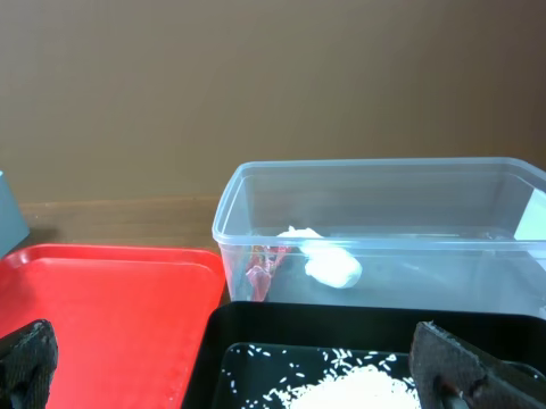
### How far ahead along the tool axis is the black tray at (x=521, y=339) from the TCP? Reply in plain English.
Along where the gripper points, the separation between its tips and the black tray at (x=521, y=339) is 14.2 cm.

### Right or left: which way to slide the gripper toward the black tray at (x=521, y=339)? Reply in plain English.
The side of the gripper that the black tray at (x=521, y=339) is on is the right.

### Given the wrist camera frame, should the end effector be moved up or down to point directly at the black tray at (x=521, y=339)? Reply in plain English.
Seen from the hand camera, aiming at the black tray at (x=521, y=339) calls for a shift down.

